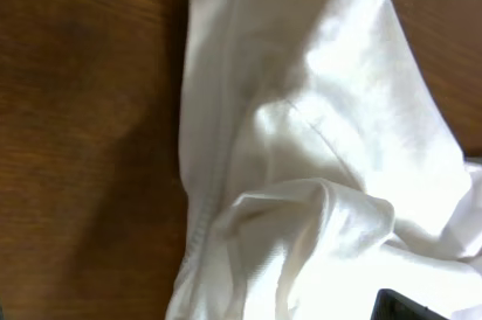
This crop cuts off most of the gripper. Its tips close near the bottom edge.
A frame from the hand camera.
From the fingertips, the distance to the cloth at (344, 207) comes to 2.5 in.
